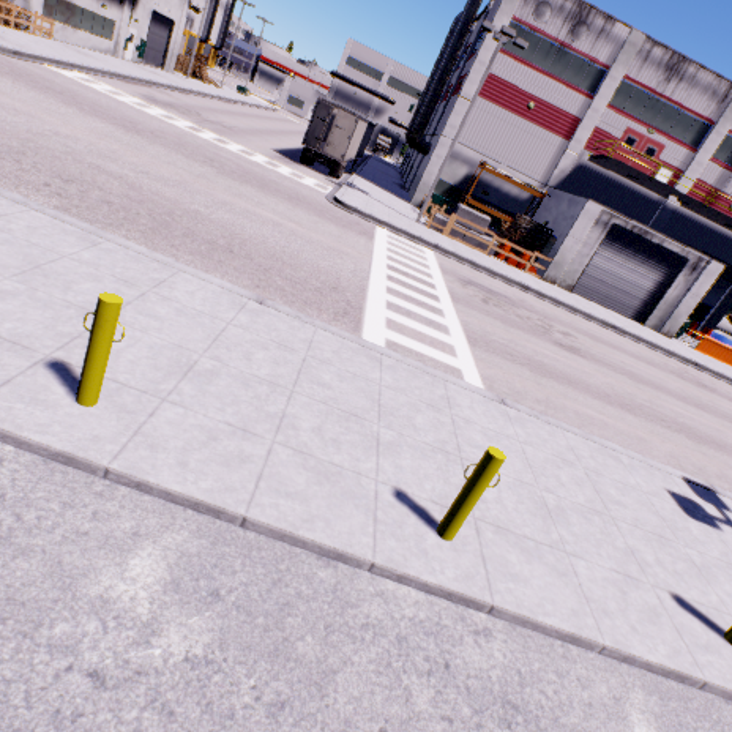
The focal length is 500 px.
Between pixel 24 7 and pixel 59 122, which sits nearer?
pixel 59 122

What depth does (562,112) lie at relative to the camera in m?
32.4

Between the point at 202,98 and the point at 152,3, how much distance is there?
964 cm

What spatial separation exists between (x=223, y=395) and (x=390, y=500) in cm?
239

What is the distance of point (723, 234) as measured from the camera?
35.2m

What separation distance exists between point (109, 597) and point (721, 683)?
6.17 meters

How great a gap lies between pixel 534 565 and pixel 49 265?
7.56m

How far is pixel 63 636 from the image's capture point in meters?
3.41

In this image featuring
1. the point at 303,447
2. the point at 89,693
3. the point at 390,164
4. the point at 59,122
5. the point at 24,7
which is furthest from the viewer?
the point at 390,164

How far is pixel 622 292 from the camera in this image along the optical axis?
29.5 m

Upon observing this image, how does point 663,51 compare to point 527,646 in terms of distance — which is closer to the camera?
point 527,646

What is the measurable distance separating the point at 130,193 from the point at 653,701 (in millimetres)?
13646

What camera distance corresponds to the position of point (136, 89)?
29968 mm

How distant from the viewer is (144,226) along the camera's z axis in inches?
426

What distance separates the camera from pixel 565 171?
111 feet

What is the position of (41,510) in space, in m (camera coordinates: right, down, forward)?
(-2.60, 1.15, 4.11)

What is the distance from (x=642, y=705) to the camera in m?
4.96

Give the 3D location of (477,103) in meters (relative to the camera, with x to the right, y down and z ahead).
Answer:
(7.28, -17.19, 32.38)

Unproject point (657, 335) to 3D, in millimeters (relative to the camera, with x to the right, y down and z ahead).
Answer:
(16779, -1826, 28903)

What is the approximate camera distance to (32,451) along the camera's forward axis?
14.8 feet

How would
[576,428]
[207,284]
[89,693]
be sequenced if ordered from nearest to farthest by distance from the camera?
1. [89,693]
2. [207,284]
3. [576,428]

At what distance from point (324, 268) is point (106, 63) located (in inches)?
1184
